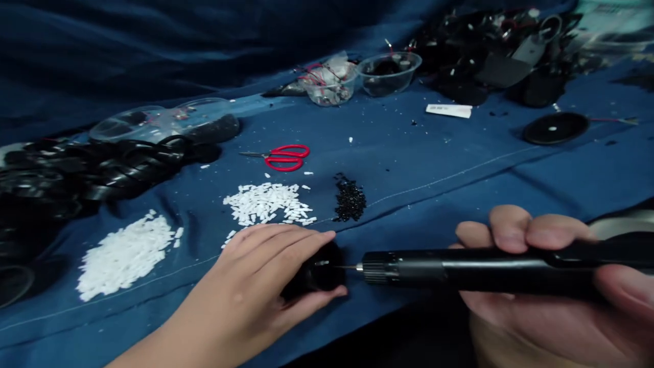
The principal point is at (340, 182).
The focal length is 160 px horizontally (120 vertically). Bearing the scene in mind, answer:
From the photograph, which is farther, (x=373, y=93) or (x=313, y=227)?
(x=373, y=93)

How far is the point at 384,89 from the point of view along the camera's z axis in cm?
38.1

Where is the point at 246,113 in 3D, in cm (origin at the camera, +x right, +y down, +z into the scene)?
(-23.7, -23.2, 40.7)

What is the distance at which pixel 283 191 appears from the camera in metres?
0.249

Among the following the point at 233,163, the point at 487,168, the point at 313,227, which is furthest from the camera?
the point at 233,163

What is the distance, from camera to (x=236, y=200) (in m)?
0.249

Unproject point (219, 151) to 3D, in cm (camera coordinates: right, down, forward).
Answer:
(-24.5, -8.4, 32.4)

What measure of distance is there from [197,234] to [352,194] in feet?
0.735

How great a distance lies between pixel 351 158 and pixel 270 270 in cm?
23.0

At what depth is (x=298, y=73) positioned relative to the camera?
0.374m

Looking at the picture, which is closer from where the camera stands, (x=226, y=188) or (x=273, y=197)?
(x=273, y=197)

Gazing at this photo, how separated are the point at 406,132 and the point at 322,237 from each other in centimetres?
29.6

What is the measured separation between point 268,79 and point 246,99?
0.103 m

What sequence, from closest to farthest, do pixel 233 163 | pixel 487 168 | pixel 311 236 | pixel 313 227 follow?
1. pixel 311 236
2. pixel 313 227
3. pixel 487 168
4. pixel 233 163

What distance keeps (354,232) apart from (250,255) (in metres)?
0.116

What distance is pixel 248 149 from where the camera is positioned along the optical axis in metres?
0.321

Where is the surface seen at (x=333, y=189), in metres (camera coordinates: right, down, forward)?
(-0.010, 0.014, 0.249)

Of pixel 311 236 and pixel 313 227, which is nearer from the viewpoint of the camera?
pixel 311 236

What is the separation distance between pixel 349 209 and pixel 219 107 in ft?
1.688

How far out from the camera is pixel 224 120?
0.349 meters

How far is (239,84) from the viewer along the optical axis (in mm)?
380

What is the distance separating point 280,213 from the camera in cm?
23.0

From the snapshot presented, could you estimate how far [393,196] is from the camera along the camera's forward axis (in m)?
0.232
